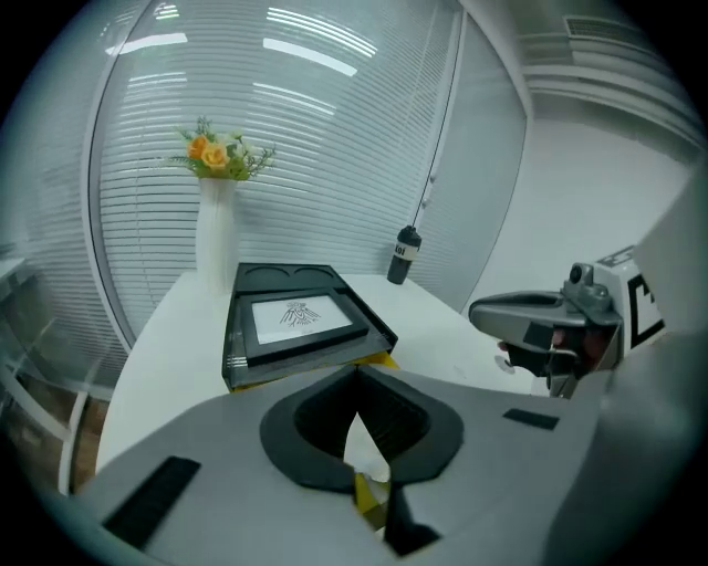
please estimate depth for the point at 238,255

41.0 centimeters

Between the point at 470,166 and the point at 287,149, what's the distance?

86.4 centimeters

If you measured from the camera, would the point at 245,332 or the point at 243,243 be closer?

The point at 245,332

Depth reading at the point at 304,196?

42.5 centimeters

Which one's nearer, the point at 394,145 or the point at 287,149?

The point at 287,149

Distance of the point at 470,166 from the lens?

65.1 centimeters

